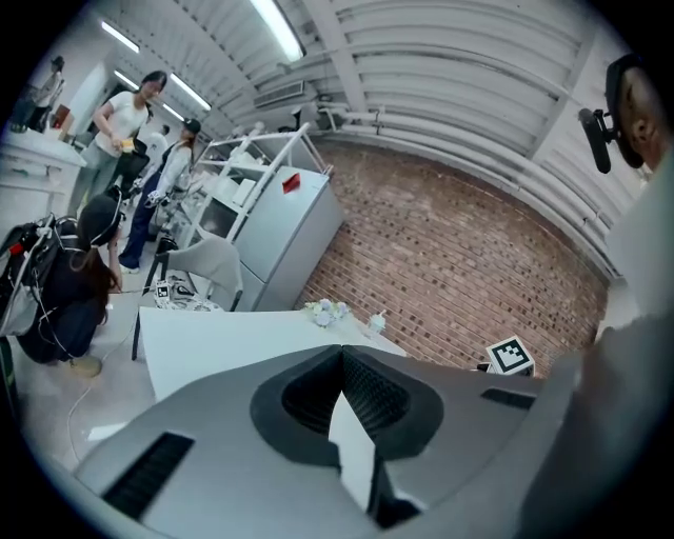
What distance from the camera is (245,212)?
1.17 metres

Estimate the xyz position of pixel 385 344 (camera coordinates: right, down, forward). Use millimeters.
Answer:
(307, 522, 977)

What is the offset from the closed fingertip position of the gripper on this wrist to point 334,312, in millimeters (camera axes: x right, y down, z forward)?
(-32, 157, 606)

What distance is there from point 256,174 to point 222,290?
1.14m

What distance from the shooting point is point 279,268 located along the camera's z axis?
1.08 meters

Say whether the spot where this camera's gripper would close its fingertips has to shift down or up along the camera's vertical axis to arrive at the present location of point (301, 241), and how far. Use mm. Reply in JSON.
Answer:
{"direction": "up", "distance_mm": 236}

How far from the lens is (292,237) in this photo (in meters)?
1.03

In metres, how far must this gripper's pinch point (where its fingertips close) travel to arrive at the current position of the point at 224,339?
0.37

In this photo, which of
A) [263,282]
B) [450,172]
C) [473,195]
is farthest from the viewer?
[450,172]

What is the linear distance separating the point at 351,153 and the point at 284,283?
1.74 m

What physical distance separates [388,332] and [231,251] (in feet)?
4.40

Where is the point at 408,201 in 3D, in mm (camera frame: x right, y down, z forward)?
(660, -629, 1412)

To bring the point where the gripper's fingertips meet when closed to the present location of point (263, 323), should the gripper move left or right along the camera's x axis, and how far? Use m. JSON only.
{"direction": "left", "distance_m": 0.255}

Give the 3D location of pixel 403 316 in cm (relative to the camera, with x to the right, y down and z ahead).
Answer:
(53.3, 41.5, 124.2)

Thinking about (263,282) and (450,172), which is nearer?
(263,282)

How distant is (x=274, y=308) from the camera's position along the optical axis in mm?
1260

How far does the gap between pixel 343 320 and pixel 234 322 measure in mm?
715

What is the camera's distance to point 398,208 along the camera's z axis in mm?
1428

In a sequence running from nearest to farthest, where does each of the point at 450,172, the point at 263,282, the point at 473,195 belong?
the point at 263,282 → the point at 473,195 → the point at 450,172

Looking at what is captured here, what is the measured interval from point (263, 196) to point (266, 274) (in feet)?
2.15

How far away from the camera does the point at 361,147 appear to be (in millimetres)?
1720

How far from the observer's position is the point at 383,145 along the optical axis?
162.3cm

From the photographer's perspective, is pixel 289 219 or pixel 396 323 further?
pixel 396 323

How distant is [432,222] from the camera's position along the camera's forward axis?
130.3cm

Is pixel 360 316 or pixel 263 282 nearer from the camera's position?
pixel 263 282

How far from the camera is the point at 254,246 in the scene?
109.7 centimetres

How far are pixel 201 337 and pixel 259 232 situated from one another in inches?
38.48
